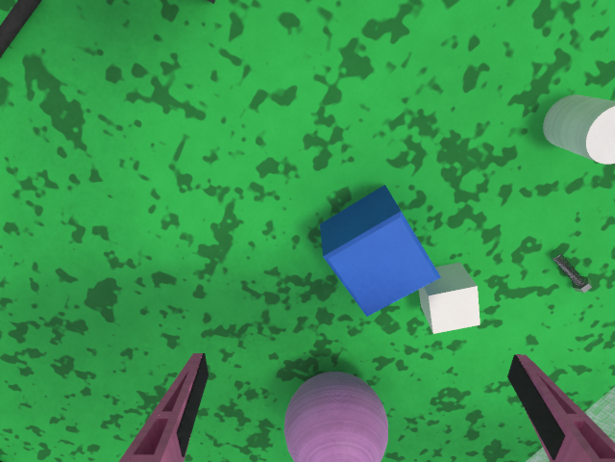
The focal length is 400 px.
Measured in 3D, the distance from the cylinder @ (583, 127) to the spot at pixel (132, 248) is 8.3 inches.
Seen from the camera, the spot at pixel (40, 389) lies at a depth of 9.7 inches.
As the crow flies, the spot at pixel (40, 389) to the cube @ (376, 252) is 8.9 inches.
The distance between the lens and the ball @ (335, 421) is 7.8 inches.
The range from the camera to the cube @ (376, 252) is 6.6 inches.
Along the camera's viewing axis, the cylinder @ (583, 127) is 6.2 inches out.
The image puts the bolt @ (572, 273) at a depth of 8.2 inches.
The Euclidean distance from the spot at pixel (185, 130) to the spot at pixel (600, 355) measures 10.4 inches.
